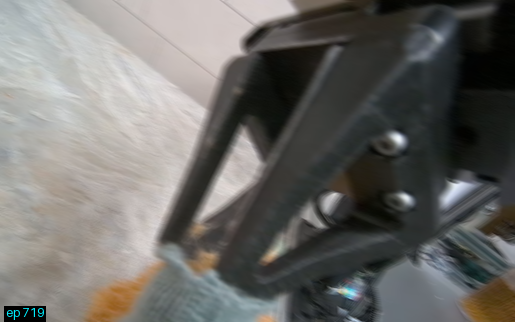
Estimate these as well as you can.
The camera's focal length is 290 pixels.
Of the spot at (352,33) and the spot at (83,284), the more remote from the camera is the spot at (83,284).
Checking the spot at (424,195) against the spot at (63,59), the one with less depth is the spot at (424,195).
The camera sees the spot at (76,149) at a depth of 12.6 in.
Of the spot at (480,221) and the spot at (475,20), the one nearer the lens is the spot at (475,20).
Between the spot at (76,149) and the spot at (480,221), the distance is 48.1 in.
